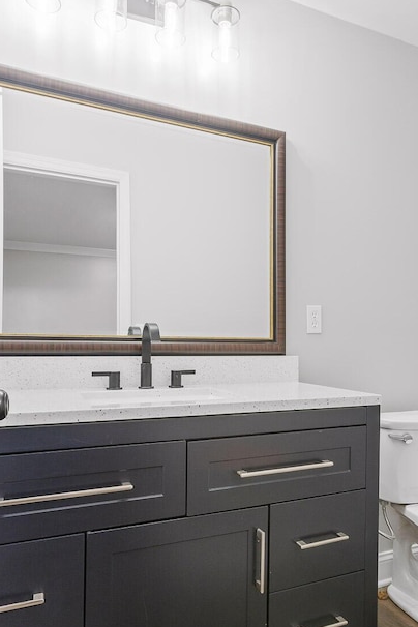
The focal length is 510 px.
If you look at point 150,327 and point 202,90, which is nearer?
point 150,327

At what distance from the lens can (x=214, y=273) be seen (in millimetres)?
1855

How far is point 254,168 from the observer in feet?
6.36

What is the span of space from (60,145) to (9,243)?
0.36 m

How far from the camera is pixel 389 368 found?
85.8 inches

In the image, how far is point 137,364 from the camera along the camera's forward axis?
66.7 inches

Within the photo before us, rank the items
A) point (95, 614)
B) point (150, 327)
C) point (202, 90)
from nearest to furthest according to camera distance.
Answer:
point (95, 614) < point (150, 327) < point (202, 90)

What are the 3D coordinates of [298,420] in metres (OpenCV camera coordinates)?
(0.25, 0.30, 1.37)

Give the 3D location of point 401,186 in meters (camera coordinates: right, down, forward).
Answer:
(0.86, -0.56, 2.26)

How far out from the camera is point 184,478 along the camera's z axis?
1.23 m

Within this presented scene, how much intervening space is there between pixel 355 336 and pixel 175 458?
1.15 m

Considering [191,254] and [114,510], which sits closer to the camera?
[114,510]

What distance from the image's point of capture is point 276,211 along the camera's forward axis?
194cm

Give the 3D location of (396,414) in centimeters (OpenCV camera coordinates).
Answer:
(77, 42, 203)

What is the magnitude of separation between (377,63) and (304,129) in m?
0.52

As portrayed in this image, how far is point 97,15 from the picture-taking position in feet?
5.60

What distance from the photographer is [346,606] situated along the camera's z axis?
4.63 feet

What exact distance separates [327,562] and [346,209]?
1375mm

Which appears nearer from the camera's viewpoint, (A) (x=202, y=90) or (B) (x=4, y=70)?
(B) (x=4, y=70)

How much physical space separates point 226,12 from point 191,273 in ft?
3.02

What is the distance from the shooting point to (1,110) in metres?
1.60

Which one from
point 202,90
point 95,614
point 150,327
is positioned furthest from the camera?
point 202,90

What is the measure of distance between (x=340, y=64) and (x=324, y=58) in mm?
84
